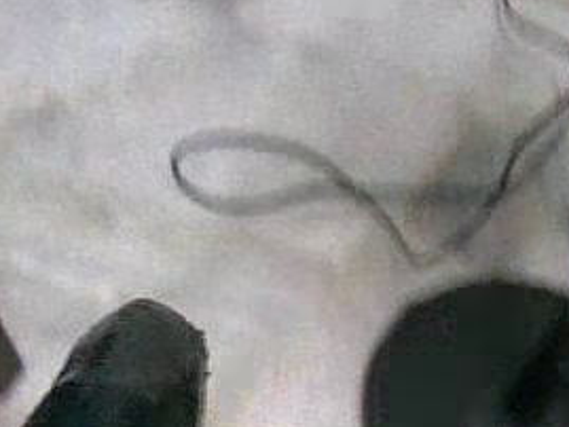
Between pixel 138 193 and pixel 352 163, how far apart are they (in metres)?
0.234

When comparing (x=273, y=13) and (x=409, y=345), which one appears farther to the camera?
(x=273, y=13)

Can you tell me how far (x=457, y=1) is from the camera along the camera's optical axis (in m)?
1.097

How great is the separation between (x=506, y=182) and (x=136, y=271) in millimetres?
409

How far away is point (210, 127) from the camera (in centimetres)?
97.9

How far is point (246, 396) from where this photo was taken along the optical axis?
800mm

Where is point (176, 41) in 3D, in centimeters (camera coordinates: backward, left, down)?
(-105.0, 12.7, -20.2)

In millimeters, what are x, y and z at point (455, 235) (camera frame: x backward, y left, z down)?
(-904, -181, 24)

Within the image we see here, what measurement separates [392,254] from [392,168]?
0.363 ft

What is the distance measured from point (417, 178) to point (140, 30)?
0.380 meters

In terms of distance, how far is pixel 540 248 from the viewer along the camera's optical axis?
89.5cm

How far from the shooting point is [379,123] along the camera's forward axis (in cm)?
98.6

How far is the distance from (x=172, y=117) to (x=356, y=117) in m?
0.208

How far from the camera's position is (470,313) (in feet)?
2.733

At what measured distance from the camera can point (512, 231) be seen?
0.906m

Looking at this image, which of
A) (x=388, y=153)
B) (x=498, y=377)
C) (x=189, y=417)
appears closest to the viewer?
(x=189, y=417)

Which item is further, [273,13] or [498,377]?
[273,13]

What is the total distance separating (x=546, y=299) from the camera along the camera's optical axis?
84.2cm

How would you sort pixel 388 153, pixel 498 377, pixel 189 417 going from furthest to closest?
1. pixel 388 153
2. pixel 498 377
3. pixel 189 417

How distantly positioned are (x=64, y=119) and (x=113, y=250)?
182 millimetres

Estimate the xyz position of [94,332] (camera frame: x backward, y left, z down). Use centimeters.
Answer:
(-9.2, 2.0, 1.3)

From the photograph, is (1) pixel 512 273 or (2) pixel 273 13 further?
(2) pixel 273 13

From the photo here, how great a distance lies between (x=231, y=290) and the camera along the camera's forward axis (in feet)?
2.838
